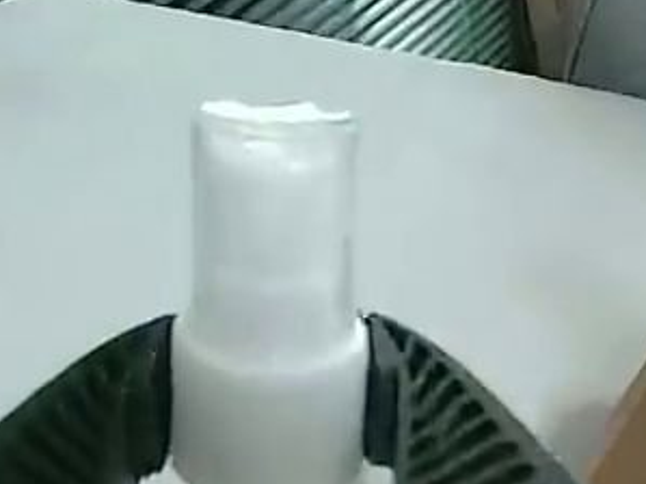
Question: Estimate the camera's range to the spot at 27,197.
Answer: 20.2 in

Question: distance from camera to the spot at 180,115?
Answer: 21.6 in

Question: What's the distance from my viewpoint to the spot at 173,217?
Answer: 18.7 in

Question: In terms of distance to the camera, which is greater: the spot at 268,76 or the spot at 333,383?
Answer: The spot at 268,76

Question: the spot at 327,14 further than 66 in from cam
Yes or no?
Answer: No

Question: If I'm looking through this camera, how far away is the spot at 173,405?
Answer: 4.7 in

